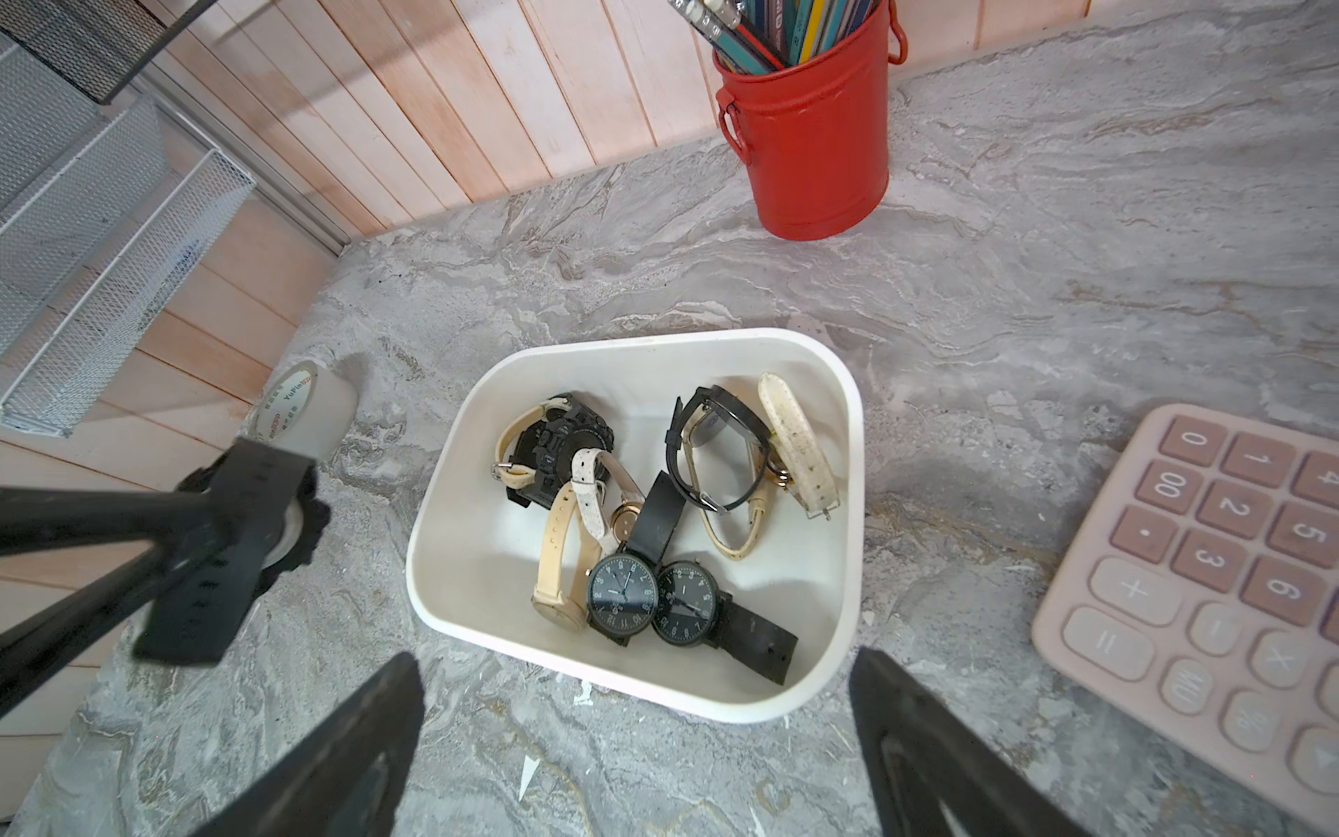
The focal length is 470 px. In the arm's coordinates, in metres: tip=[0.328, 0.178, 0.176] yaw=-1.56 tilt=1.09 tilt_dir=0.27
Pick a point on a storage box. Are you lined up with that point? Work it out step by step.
Storage box: pixel (471, 565)
Where the gripper would land, going straight down: (762, 705)
Gap right in the image ≈ -0.188 m
Gap up in the image ≈ 0.077 m
Image right, in the arm's axes = (cos(yaw), sin(yaw)) = (cos(-1.56), sin(-1.56)) = (0.011, -1.000)
Image up, in the arm's axes = (-sin(yaw), cos(yaw)) = (1.000, 0.011)
Move = gap right * image right + gap up * image up = -0.188 * (0.011, -1.000) + 0.077 * (1.000, 0.011) = (0.075, 0.189) m
Target = tip + move = (0.328, 0.178) + (0.075, 0.189) = (0.403, 0.367) m
Length of the move = sqrt(0.075^2 + 0.189^2) = 0.203 m
Lined up (within 0.02 m)? 0.203 >= 0.02, so no
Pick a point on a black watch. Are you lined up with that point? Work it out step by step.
Black watch: pixel (699, 617)
Where the gripper would land, going straight down: (762, 705)
Gap right in the image ≈ -0.041 m
Gap up in the image ≈ 0.040 m
Image right, in the arm's axes = (cos(yaw), sin(yaw)) = (cos(-1.56), sin(-1.56)) = (0.011, -1.000)
Image up, in the arm's axes = (-sin(yaw), cos(yaw)) = (1.000, 0.011)
Move = gap right * image right + gap up * image up = -0.041 * (0.011, -1.000) + 0.040 * (1.000, 0.011) = (0.040, 0.041) m
Target = tip + move = (0.328, 0.178) + (0.040, 0.041) = (0.368, 0.219) m
Length of the move = sqrt(0.040^2 + 0.041^2) = 0.057 m
Lined up (within 0.02 m)? 0.057 >= 0.02, so no
